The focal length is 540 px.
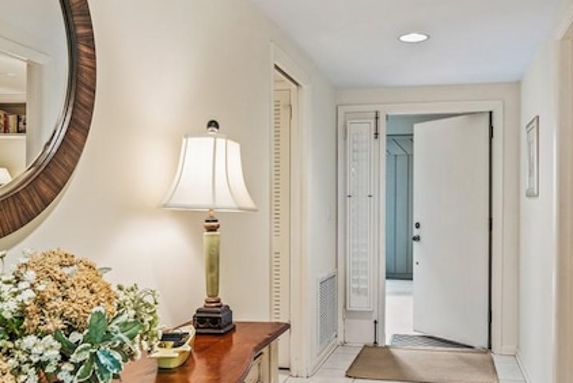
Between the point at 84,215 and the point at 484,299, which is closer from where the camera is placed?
the point at 84,215

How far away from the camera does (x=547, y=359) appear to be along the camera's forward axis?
291 cm

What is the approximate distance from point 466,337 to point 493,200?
48.5 inches

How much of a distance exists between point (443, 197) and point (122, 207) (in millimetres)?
3609

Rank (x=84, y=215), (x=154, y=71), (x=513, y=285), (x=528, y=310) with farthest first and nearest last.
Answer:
(x=513, y=285), (x=528, y=310), (x=154, y=71), (x=84, y=215)

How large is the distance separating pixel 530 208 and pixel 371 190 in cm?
144

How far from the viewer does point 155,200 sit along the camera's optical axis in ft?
6.50

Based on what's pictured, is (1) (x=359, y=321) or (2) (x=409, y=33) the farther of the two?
(1) (x=359, y=321)

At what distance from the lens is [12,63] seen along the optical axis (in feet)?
4.51

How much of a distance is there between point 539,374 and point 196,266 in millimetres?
2281

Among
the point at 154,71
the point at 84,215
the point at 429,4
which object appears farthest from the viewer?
the point at 429,4

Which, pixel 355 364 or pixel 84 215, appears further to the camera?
pixel 355 364

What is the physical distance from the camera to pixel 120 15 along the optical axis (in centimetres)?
180

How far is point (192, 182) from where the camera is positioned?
1.85 metres

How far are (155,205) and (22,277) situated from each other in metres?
0.99

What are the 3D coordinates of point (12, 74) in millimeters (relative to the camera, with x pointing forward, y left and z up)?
(1367, 651, 280)

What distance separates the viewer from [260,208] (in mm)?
2930

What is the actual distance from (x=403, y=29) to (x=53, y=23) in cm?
216

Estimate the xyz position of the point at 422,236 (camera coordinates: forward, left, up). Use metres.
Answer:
(4.97, -1.30, -0.43)

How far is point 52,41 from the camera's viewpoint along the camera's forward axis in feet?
4.88

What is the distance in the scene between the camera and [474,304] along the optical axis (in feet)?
14.9

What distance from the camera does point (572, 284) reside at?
2.62 meters

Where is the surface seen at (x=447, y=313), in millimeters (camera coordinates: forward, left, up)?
(4742, -1470, -1110)
